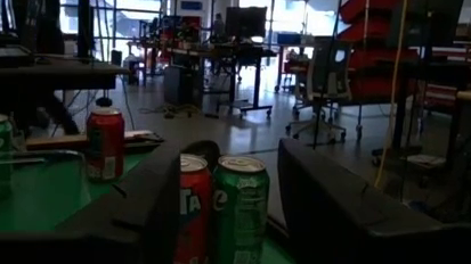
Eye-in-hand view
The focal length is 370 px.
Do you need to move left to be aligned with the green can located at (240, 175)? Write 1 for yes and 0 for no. 0
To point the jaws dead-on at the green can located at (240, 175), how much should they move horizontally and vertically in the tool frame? right 49 mm, then down 171 mm
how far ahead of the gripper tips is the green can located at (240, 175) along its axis about 248 mm
